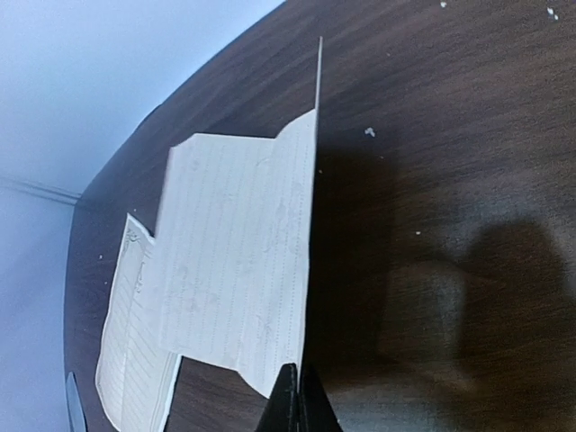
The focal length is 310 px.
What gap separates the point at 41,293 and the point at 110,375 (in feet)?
1.63

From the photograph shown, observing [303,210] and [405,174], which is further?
[303,210]

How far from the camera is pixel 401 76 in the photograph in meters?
0.13

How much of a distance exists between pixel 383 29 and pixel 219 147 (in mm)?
128

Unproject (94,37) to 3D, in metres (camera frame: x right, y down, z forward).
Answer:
(-0.225, -0.200, 0.255)

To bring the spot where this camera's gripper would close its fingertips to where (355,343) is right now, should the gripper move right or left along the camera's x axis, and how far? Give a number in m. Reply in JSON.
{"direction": "right", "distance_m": 0.026}

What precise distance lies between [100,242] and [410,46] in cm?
46.0

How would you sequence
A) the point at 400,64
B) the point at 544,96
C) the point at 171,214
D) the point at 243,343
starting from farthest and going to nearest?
the point at 171,214
the point at 243,343
the point at 400,64
the point at 544,96

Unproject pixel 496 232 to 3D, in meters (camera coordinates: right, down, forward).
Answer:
(0.074, 0.007, 0.094)

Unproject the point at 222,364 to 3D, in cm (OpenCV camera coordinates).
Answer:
(-4.1, 8.9, 16.3)

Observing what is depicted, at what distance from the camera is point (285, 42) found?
0.20 meters

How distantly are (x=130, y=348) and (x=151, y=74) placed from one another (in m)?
0.32

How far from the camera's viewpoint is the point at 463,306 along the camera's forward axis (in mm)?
96

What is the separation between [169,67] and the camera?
31.8 centimetres

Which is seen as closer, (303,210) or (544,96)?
(544,96)

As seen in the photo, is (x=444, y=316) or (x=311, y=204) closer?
(x=444, y=316)

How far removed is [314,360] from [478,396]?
0.246 feet

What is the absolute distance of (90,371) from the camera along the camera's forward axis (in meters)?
0.36

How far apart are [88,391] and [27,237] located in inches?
18.45

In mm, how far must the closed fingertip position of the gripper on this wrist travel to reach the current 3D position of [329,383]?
41

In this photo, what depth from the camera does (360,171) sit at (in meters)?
0.14

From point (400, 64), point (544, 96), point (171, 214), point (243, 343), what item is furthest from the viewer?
point (171, 214)

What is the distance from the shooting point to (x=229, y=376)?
0.16 meters

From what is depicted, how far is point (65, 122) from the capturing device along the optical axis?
396 millimetres

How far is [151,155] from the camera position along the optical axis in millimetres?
317

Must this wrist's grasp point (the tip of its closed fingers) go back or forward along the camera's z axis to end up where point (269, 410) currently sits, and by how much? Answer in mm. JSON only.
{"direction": "back", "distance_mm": 28}

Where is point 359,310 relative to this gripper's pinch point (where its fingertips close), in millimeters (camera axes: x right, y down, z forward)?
(27, -13, 31)
